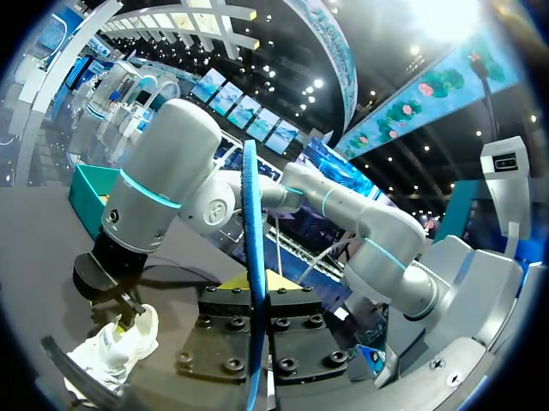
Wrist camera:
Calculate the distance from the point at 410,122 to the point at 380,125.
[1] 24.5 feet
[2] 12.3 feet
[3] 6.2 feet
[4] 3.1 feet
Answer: [4] 3.1 feet
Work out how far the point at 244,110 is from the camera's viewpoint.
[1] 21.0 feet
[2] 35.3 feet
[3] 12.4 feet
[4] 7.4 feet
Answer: [1] 21.0 feet
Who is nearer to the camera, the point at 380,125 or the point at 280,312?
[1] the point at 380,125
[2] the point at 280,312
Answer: [2] the point at 280,312
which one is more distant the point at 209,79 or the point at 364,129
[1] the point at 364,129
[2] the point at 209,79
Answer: [2] the point at 209,79
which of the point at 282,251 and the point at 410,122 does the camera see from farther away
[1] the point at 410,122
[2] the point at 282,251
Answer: [1] the point at 410,122
